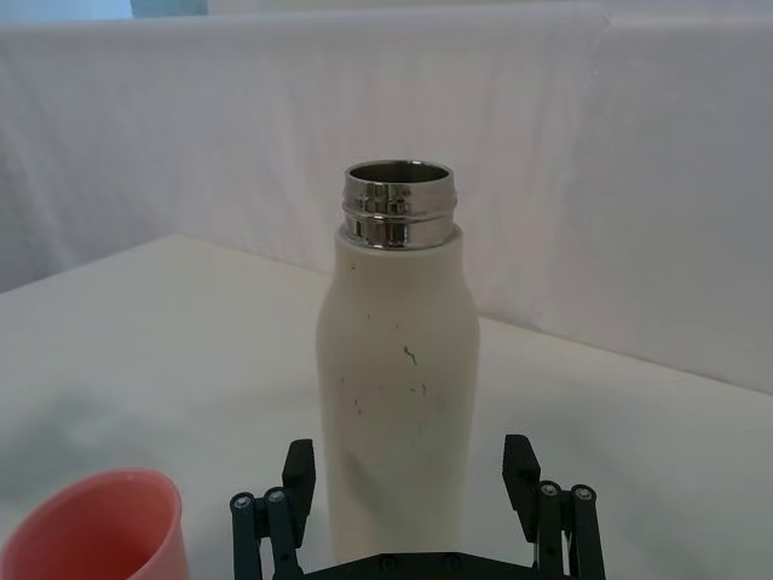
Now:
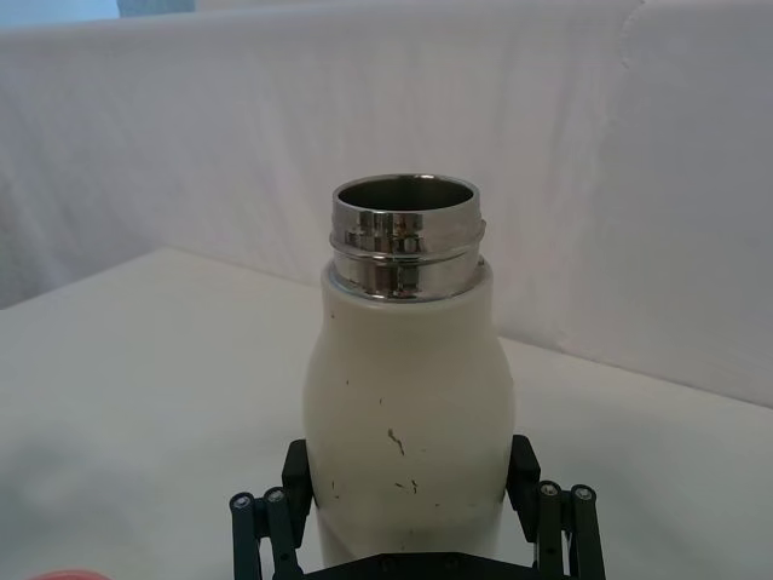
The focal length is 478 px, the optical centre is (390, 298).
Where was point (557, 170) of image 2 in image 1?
[534, 166]
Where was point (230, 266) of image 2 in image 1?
[236, 251]
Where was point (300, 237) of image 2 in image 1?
[303, 224]
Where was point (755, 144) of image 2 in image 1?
[700, 148]
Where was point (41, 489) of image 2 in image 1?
[77, 435]
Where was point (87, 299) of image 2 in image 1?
[103, 278]
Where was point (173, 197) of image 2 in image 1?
[184, 185]
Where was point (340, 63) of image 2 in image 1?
[345, 66]
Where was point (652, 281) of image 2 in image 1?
[616, 266]
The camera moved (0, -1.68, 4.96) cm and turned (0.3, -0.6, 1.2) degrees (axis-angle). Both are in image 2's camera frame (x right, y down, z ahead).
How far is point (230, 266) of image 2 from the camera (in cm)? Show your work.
Same point in image 1: (236, 251)
Lens distortion: small
Corrected for the turn = (236, 251) rotated by (-0.3, 0.6, -1.2) degrees = (241, 257)
Parallax in x = 241 − 230 = 11 px
Pixels from centre = 241 − 390 = -149 px
Depth = (focal length × move right − pixels from centre × move ahead) / parallax = (478 × 0 − (-149) × 4.96) / 11 = (0 − (-739.04)) / 11 = 739.04 / 11 = 67.2 cm
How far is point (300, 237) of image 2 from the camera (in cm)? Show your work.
Same point in image 1: (303, 224)
Lens distortion: small
Corrected for the turn = (303, 224) rotated by (-0.3, 0.6, -1.2) degrees = (307, 228)
Parallax in y = 228 − 237 = -9 px, too small to triangulate
Depth ≈ 56.5 cm
